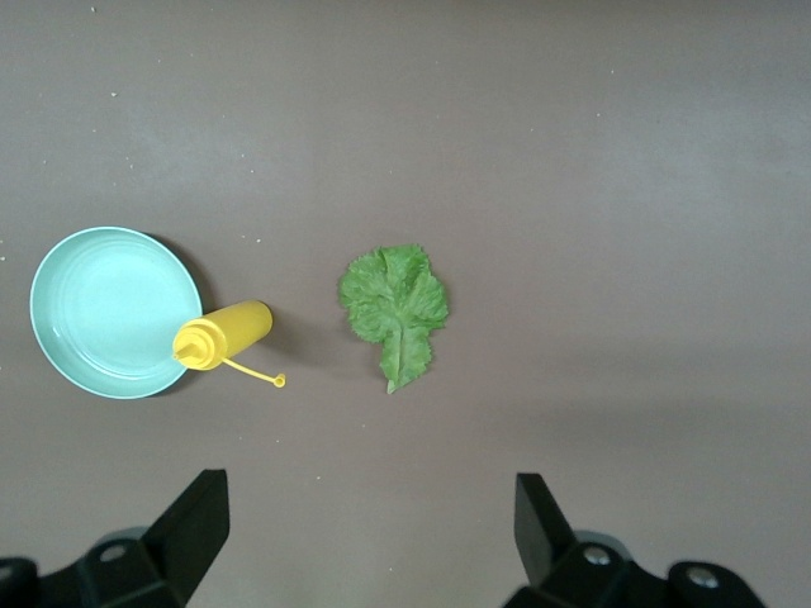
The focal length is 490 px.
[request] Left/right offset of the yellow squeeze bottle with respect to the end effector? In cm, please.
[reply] 16.2 centimeters to the left, approximately.
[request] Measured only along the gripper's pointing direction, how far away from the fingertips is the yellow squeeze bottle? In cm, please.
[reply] About 26.4 centimeters, forward only.
